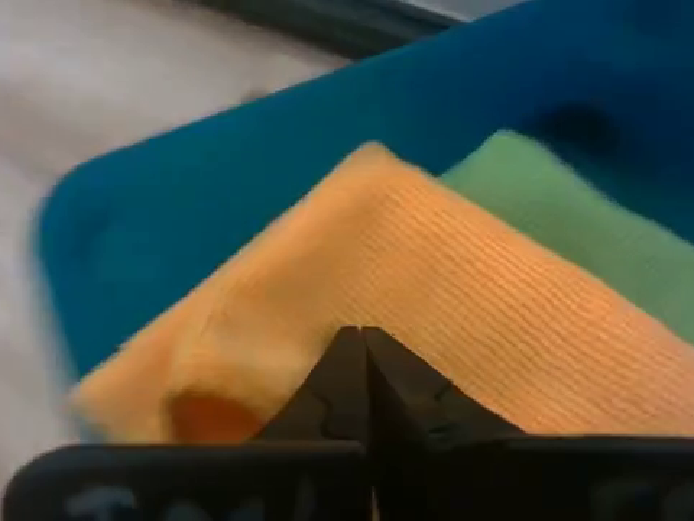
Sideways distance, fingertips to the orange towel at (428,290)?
1.4 cm to the right.
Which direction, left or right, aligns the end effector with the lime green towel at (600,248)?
That's right.
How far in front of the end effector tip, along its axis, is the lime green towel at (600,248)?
1.6 cm forward.
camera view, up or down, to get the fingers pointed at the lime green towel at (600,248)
The answer is up.
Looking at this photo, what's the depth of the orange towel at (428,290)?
Close to 10.0 cm.
